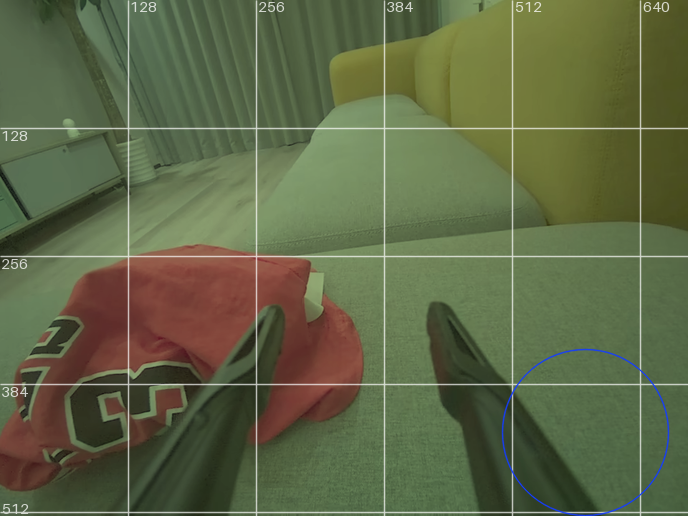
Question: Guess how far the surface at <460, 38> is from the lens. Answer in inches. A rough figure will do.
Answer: 50 inches

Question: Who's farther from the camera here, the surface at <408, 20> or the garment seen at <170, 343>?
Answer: the surface at <408, 20>

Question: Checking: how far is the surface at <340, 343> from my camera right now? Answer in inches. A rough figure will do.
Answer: 10 inches

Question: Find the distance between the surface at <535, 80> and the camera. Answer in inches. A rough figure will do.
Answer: 25 inches

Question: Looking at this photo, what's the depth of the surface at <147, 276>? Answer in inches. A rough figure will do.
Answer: 8 inches

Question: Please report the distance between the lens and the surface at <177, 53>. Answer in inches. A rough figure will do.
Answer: 134 inches

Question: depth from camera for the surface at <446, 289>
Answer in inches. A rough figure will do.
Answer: 13 inches

